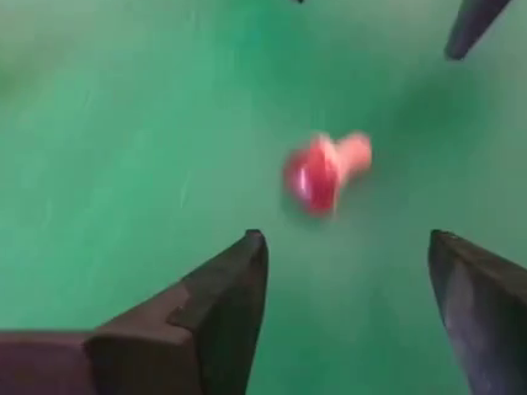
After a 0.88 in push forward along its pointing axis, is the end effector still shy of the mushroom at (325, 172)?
Yes
